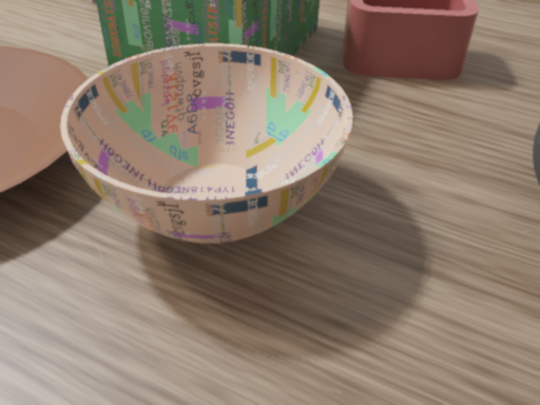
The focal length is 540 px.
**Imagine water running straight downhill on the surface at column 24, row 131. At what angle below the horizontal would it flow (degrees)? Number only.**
0

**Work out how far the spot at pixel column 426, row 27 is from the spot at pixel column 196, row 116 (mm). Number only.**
163

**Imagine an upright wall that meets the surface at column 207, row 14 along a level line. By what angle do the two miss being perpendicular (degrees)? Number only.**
90

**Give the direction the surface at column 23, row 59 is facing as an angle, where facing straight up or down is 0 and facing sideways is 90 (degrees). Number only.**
34

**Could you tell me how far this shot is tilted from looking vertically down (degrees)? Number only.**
49

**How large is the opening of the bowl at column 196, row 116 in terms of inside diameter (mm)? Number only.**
116

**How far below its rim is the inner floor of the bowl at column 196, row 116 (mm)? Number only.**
52

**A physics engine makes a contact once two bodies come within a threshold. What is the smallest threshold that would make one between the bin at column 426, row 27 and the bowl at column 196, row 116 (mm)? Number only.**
101

